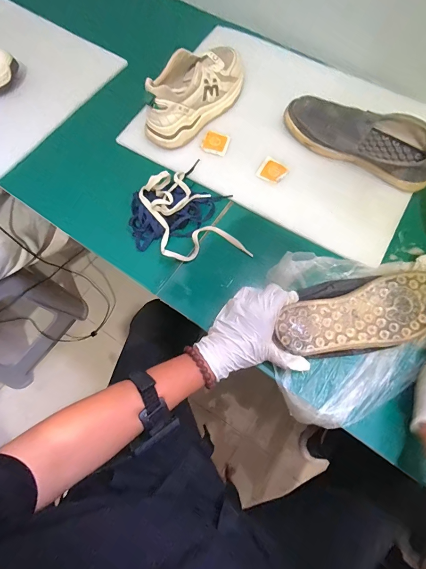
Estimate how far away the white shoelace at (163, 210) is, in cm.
51.7
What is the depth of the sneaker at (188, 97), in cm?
57.3
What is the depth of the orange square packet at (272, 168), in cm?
57.0
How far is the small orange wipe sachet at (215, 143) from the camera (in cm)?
58.6
